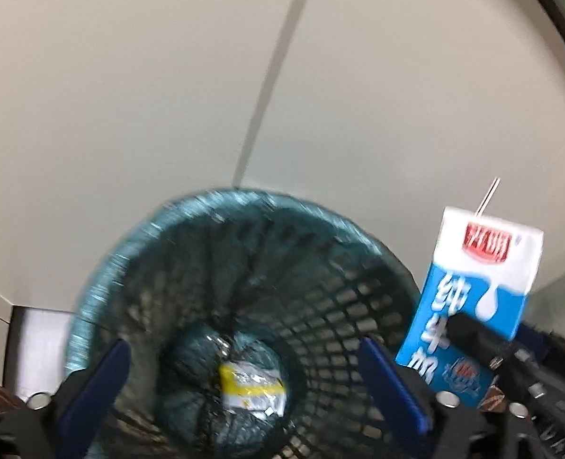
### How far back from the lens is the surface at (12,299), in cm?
Looks like 38.8 cm.

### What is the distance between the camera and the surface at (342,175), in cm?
The camera is 23.5 cm from the surface at (342,175).

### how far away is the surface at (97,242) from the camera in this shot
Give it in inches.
Approximately 10.7 in.

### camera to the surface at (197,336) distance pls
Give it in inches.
Maybe 14.2 in.

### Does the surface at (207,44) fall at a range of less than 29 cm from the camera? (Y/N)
Y

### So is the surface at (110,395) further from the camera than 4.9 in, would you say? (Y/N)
N

